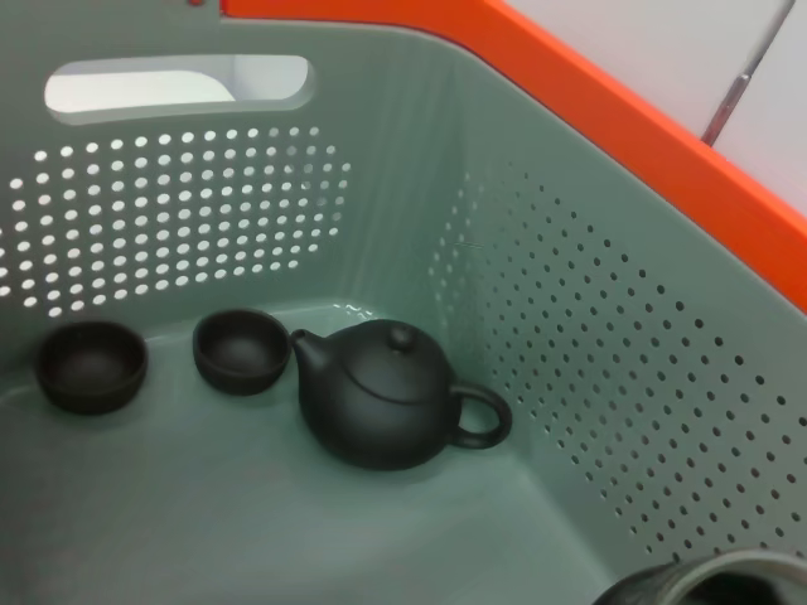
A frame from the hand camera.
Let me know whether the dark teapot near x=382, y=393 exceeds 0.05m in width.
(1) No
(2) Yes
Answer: 2
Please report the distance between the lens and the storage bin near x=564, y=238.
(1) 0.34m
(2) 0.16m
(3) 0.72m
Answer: 1
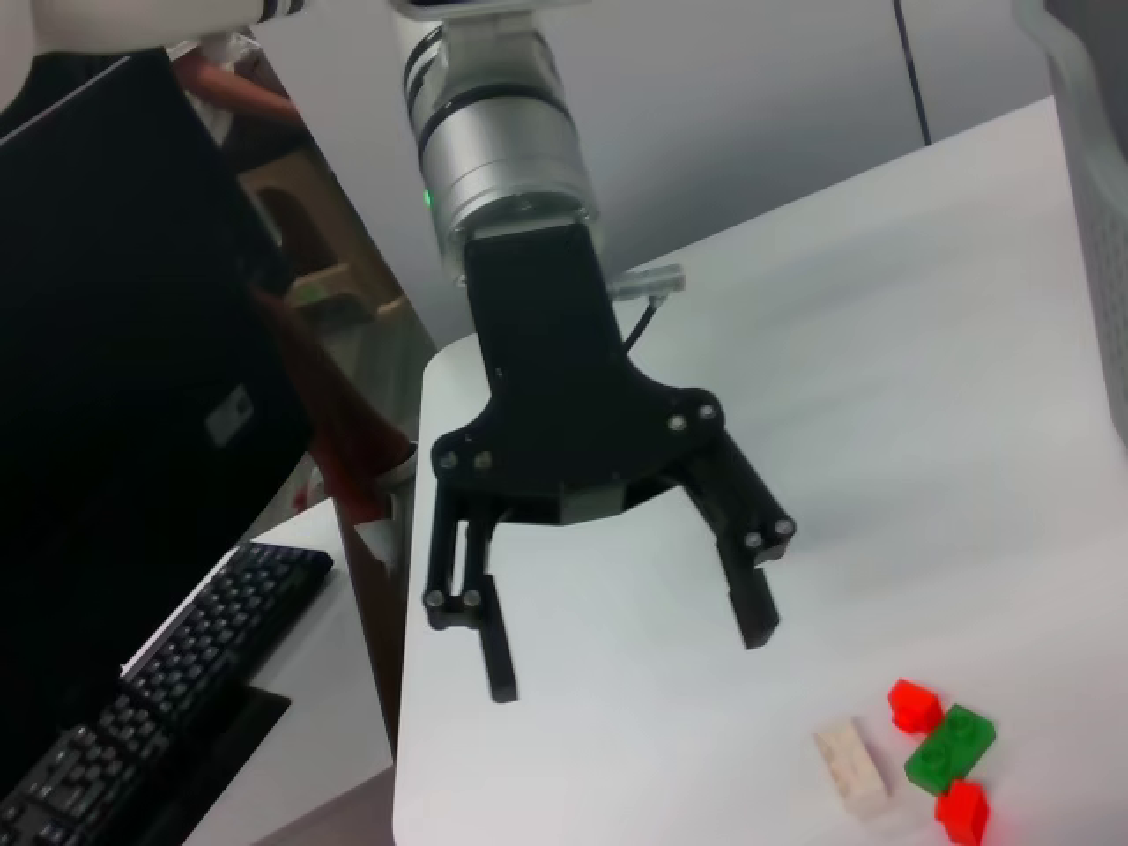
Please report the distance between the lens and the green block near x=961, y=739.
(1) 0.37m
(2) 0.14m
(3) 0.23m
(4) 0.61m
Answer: 1
